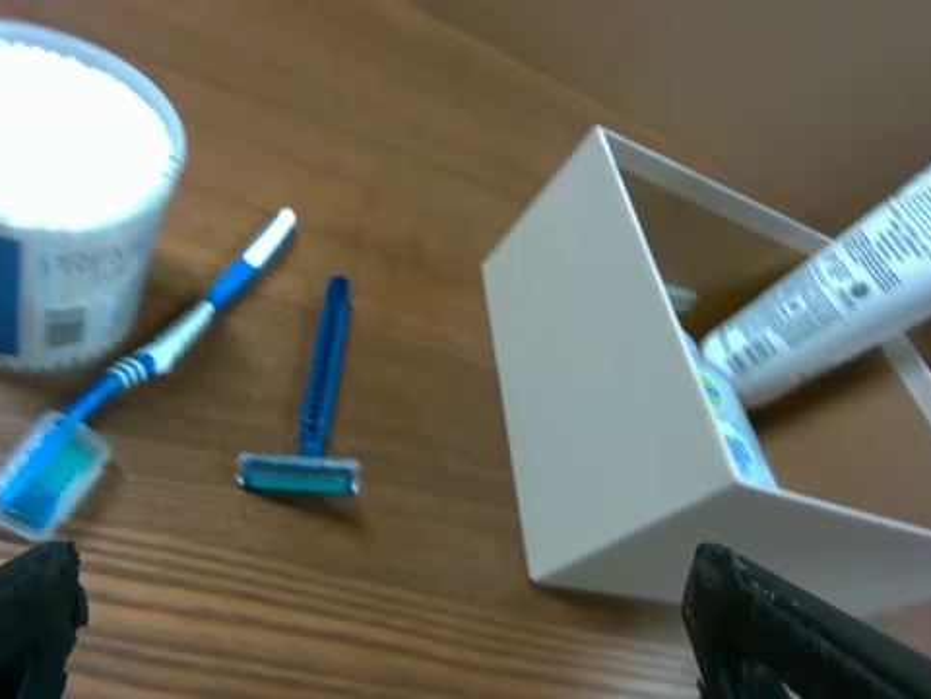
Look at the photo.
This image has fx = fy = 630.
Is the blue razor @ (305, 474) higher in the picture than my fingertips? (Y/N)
Y

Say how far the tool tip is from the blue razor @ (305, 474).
137 mm

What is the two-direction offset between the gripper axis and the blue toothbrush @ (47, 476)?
102 mm left; 45 mm down

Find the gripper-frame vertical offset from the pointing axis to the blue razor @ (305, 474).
68 mm down

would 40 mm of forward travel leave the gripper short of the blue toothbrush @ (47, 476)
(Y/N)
Y

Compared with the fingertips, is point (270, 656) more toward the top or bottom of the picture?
bottom

